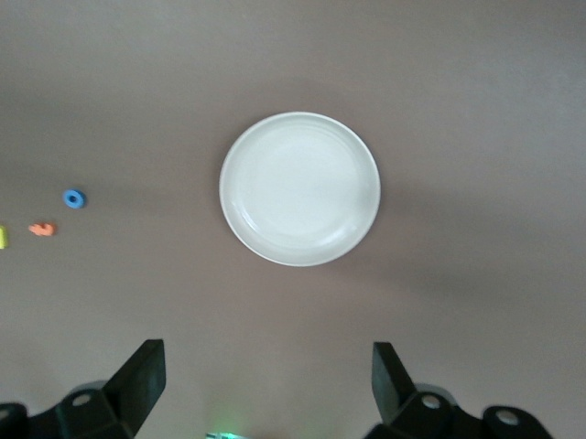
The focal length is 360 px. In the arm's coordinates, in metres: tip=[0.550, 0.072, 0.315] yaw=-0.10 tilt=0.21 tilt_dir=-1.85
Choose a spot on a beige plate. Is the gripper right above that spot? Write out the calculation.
Beige plate: pixel (299, 188)
Spot straight below the gripper: (293, 190)
Gap right in the picture ≈ 0.009 m
Gap up in the picture ≈ 0.003 m
Picture right, in the arm's axes = (cos(yaw), sin(yaw)) = (cos(-0.10), sin(-0.10)) = (0.995, -0.100)
Picture up, in the arm's axes = (-sin(yaw), cos(yaw)) = (0.100, 0.995)
Move = gap right * picture right + gap up * picture up = 0.009 * (0.995, -0.100) + 0.003 * (0.100, 0.995) = (0.009, 0.002) m
Target = tip + move = (0.550, 0.072) + (0.009, 0.002) = (0.559, 0.074) m
Length of the move = sqrt(0.009^2 + 0.002^2) = 0.009 m
Lined up (within 0.02 m)? 0.009 < 0.02, so yes
